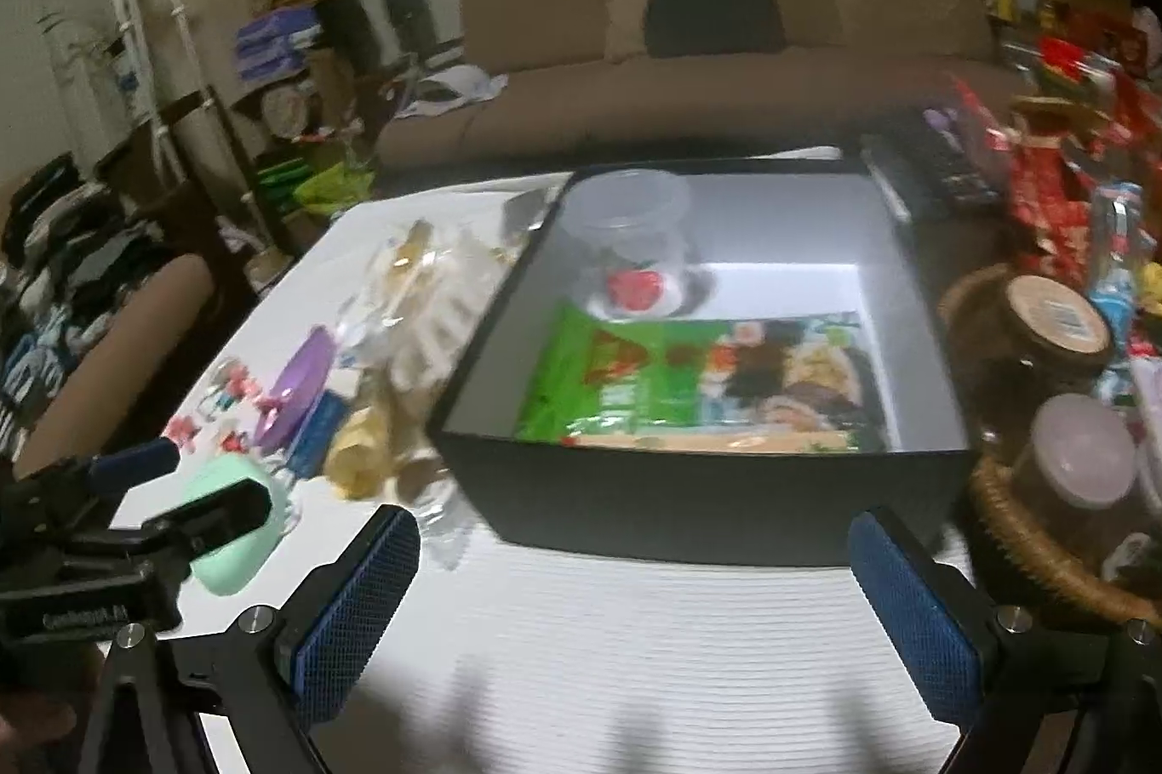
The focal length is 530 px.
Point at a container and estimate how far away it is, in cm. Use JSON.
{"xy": [628, 216], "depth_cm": 45.0}
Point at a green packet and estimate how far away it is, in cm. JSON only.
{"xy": [633, 384], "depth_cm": 42.0}
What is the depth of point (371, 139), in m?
1.286
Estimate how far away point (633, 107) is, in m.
1.111
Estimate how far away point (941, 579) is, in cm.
7.7
